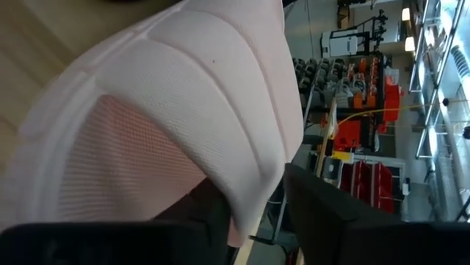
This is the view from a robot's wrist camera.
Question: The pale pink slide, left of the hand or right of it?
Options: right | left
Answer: left

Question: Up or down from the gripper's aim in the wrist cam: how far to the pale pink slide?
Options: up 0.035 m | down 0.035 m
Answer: up 0.035 m

